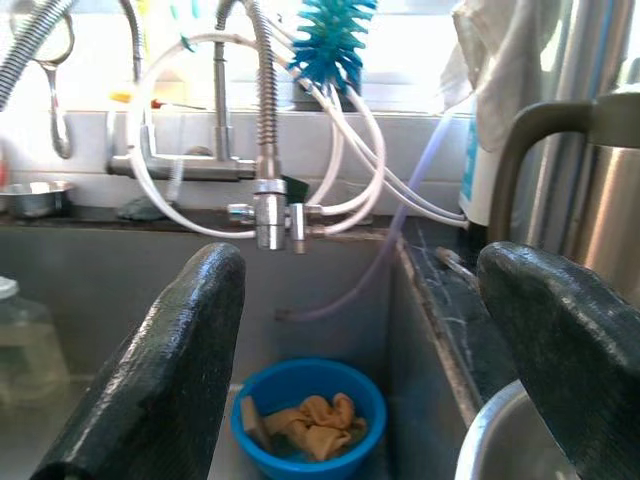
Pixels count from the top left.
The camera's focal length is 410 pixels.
Quick check: how far is the blue bowl seen at (307, 414) from point (273, 347)?

It's about 4 inches.

